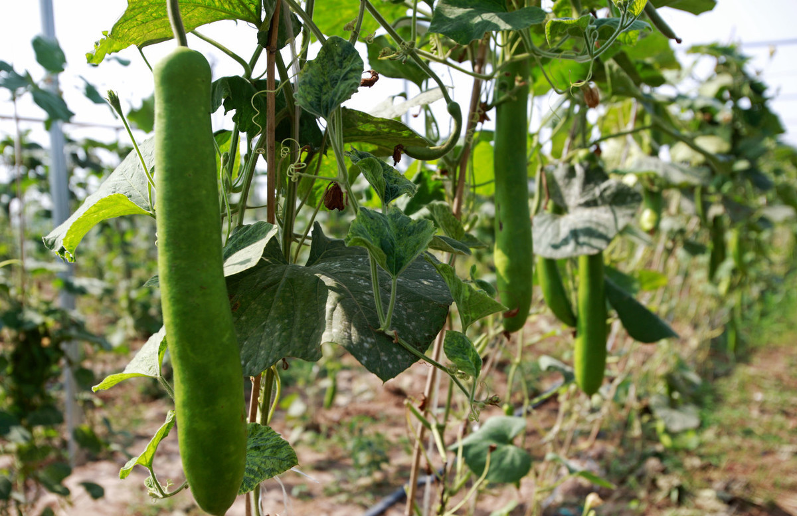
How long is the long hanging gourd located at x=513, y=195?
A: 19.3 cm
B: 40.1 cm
B
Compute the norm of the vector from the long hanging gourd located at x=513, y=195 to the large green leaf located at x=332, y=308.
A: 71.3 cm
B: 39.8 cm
B
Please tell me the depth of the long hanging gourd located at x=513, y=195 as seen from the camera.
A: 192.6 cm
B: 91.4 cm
B
